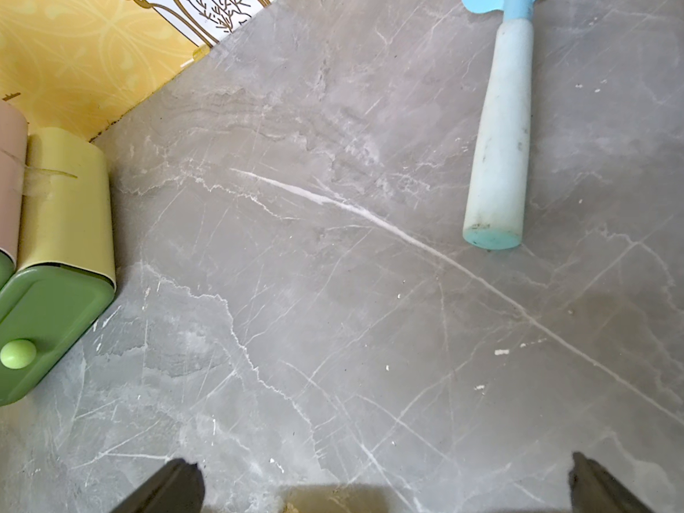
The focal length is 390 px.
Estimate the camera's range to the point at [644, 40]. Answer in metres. approximately 0.171 metres
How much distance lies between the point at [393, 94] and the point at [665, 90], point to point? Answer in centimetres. approximately 14.8 centimetres
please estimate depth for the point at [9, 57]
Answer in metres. approximately 0.507 metres
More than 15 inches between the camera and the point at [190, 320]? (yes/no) no
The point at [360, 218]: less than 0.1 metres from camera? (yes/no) no
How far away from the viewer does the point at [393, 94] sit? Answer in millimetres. approximately 257 millimetres
